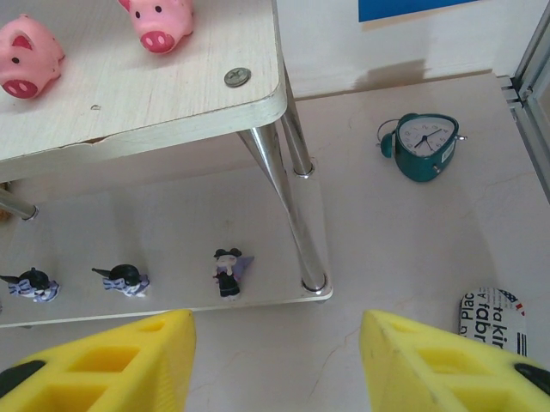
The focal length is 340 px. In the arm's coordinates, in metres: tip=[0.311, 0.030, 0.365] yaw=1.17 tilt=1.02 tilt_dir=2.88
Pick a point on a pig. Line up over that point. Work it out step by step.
Pig: at (31, 53)
Spot straight below the gripper: (342, 386)
Gap right in the image ≈ -0.132 m
Gap up in the image ≈ 0.143 m
Image right, in the arm's axes = (cos(yaw), sin(yaw)) = (cos(1.17), sin(1.17)) = (0.390, 0.921)
Image up, in the arm's axes = (-sin(yaw), cos(yaw)) = (-0.921, 0.390)
Move = gap right × image right + gap up × image up = -0.132 × (0.390, 0.921) + 0.143 × (-0.921, 0.390) = (-0.183, -0.066) m
Target = tip + move = (0.311, 0.030) + (-0.183, -0.066) = (0.128, -0.036) m
Length of the move = √((-0.183)² + (-0.066)²) = 0.195 m
Lined up to begin with (within 0.02 m)? 0.195 ≥ 0.02, so no
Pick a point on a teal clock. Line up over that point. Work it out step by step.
Teal clock: at (426, 137)
Spot straight below the gripper: (342, 386)
Gap right in the image ≈ 0.147 m
Gap up in the image ≈ 0.300 m
Image right, in the arm's axes = (cos(yaw), sin(yaw)) = (cos(1.17), sin(1.17)) = (0.390, 0.921)
Image up, in the arm's axes = (-sin(yaw), cos(yaw)) = (-0.921, 0.390)
Move = gap right × image right + gap up × image up = 0.147 × (0.390, 0.921) + 0.300 × (-0.921, 0.390) = (-0.219, 0.252) m
Target = tip + move = (0.311, 0.030) + (-0.219, 0.252) = (0.092, 0.282) m
Length of the move = √((-0.219)² + 0.252²) = 0.334 m
Lined up to begin with (within 0.02 m)? 0.334 ≥ 0.02, so no
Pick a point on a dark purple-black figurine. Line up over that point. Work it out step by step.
Dark purple-black figurine: at (232, 265)
Spot straight below the gripper: (342, 386)
Gap right in the image ≈ -0.109 m
Gap up in the image ≈ 0.121 m
Image right, in the arm's axes = (cos(yaw), sin(yaw)) = (cos(1.17), sin(1.17)) = (0.390, 0.921)
Image up, in the arm's axes = (-sin(yaw), cos(yaw)) = (-0.921, 0.390)
Move = gap right × image right + gap up × image up = -0.109 × (0.390, 0.921) + 0.121 × (-0.921, 0.390) = (-0.154, -0.053) m
Target = tip + move = (0.311, 0.030) + (-0.154, -0.053) = (0.157, -0.023) m
Length of the move = √((-0.154)² + (-0.053)²) = 0.163 m
Lined up to begin with (within 0.02 m)? 0.163 ≥ 0.02, so no
